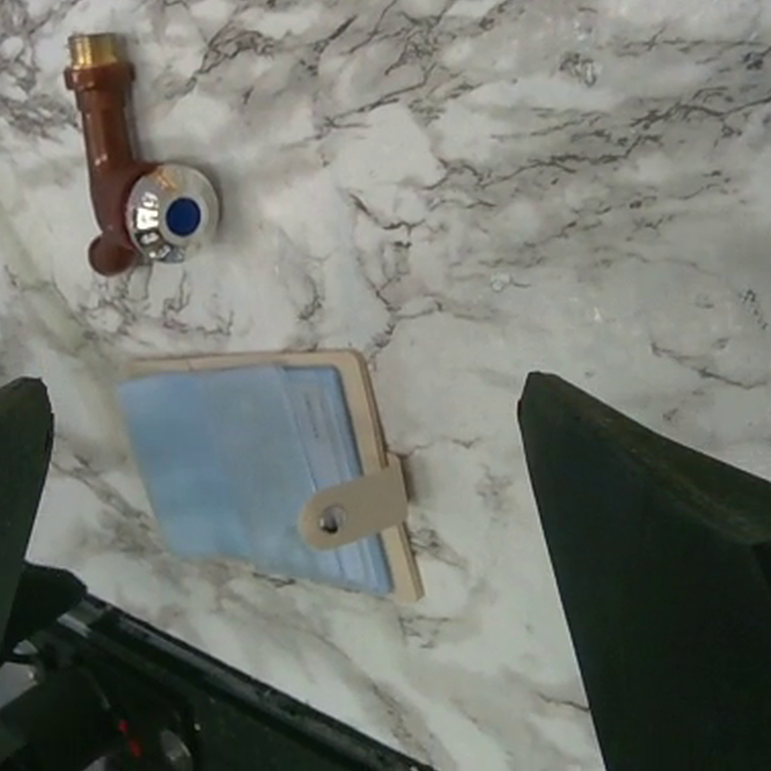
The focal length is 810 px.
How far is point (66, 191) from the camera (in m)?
0.406
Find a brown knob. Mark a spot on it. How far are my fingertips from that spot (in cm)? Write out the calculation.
Where the fingertips would meet: at (283, 393), depth ~ 14.9 cm
Brown knob: at (99, 76), depth ~ 32.9 cm
Forward = object depth - fingertip depth = 32.9 - 14.9 = 18.0 cm
Right of the fingertips ~ -8.3 cm
Down from the fingertips ~ -10.6 cm
Total distance = sqrt(forward**2 + right**2 + down**2) = sqrt(18.0**2 + (-8.3)**2 + (-10.6)**2) = 22.5 cm
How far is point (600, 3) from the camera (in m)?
0.208
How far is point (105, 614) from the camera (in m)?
0.517
